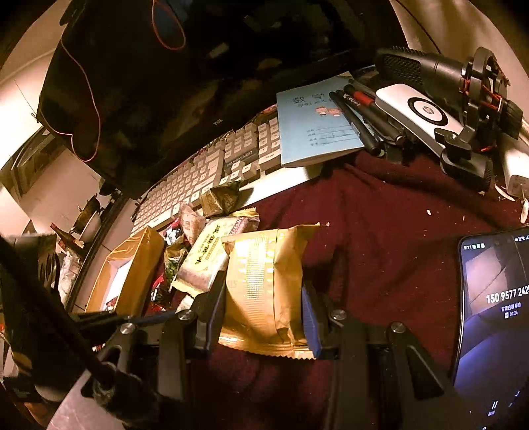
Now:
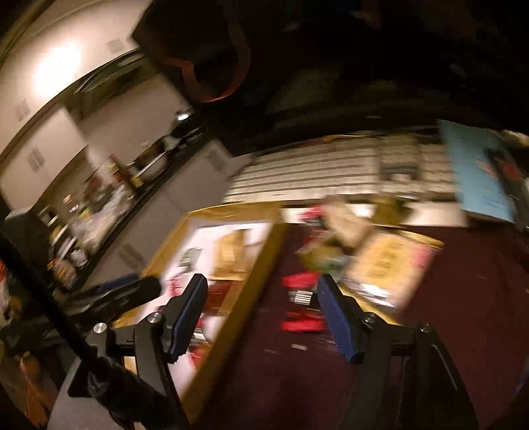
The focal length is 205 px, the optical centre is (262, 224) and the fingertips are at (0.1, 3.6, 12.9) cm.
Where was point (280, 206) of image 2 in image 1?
[158, 229]
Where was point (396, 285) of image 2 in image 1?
[213, 264]
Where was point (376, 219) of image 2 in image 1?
[204, 212]
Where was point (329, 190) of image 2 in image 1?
[184, 201]
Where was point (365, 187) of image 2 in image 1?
[207, 188]
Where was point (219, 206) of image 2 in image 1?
[121, 245]
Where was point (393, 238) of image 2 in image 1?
[216, 223]
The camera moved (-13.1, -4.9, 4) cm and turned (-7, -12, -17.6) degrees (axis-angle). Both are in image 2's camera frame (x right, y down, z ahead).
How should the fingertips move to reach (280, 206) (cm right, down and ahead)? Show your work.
Same point in image 1: (158, 229)
Lens distortion: too large to triangulate
Estimated depth: about 28.3 cm
Right of the camera = (x - centre x) * depth / focal length = (280 - 262) * 28.3 / 205 = 2.5 cm
Down from the camera = (y - centre y) * depth / focal length = (206 - 224) * 28.3 / 205 = -2.5 cm
From the fingertips = (right, down, depth) - fingertips = (2.5, -2.5, 28.3) - (0.1, 3.6, 12.9) = (2.4, -6.1, 15.4) cm
Between the fingers? no
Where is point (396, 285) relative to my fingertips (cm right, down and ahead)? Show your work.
Same point in image 1: (213, 264)
Lens distortion: too large to triangulate
Estimated depth: about 14.6 cm
Right of the camera: about 11.9 cm
Down from the camera: about 5.4 cm
From the fingertips = (right, down, depth) - fingertips = (11.9, 5.4, 14.6) - (0.1, 3.6, 12.9) = (11.8, 1.8, 1.7) cm
Between the fingers? no
